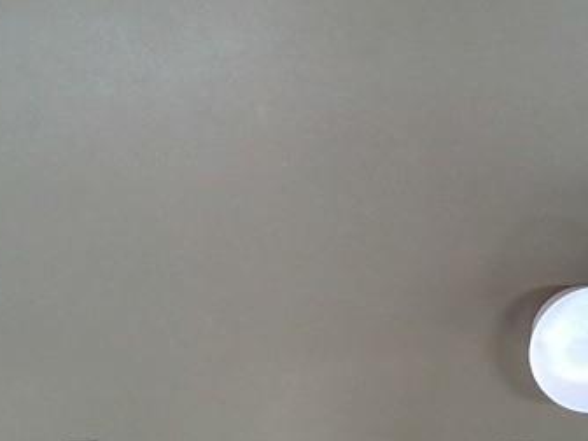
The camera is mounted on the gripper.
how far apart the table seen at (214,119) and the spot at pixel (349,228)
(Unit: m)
0.160
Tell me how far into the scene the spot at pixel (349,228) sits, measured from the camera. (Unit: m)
0.636
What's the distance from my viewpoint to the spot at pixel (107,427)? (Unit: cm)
70.0
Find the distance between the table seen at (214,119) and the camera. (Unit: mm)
632
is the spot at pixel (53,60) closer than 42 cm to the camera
No
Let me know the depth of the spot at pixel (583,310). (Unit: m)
0.618
